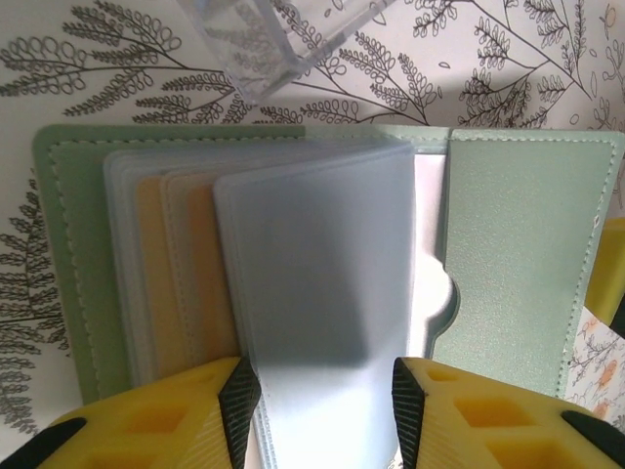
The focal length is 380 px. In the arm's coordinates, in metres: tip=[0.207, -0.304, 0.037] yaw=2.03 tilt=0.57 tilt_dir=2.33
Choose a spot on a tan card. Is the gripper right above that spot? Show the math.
Tan card: at (210, 283)
Spot straight below the gripper: (305, 357)
Offset right in the picture ≈ -0.022 m
Offset up in the picture ≈ 0.024 m
Picture right, in the arm's axes = (cos(yaw), sin(yaw)) = (cos(2.03), sin(2.03)) = (-0.443, 0.896)
Picture up, in the arm's axes = (-sin(yaw), cos(yaw)) = (-0.896, -0.443)
Move = offset right · picture right + offset up · picture up = -0.022 · (-0.443, 0.896) + 0.024 · (-0.896, -0.443) = (-0.012, -0.030) m
Target = tip + move = (0.207, -0.304) + (-0.012, -0.030) = (0.195, -0.334) m
Length of the move = √((-0.012)² + (-0.030)²) = 0.032 m
Lined up (within 0.02 m)? 0.032 ≥ 0.02, so no
